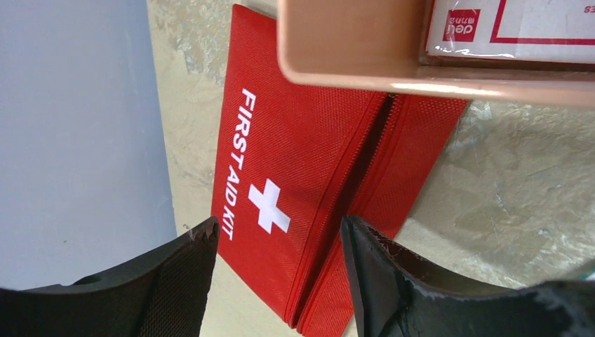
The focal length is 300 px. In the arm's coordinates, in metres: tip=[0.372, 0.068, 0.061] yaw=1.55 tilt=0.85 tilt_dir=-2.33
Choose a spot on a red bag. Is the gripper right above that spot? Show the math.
Red bag: at (329, 151)
Going straight down, the gripper lands at: (305, 212)
Offset right in the image: about 0.014 m
Offset up in the image: about 0.035 m
Image right, in the arm's axes = (cos(yaw), sin(yaw)) = (cos(1.55), sin(1.55)) = (0.021, 1.000)
Image up, in the arm's axes = (-sin(yaw), cos(yaw)) = (-1.000, 0.021)
Move = offset right * image right + offset up * image up = 0.014 * (0.021, 1.000) + 0.035 * (-1.000, 0.021) = (-0.035, 0.015) m
New position = tip + move = (0.372, 0.068) + (-0.035, 0.015) = (0.337, 0.083) m
Distance to move = sqrt((-0.035)^2 + 0.015^2) = 0.038 m
Lined up (within 0.02 m)? 0.038 >= 0.02, so no
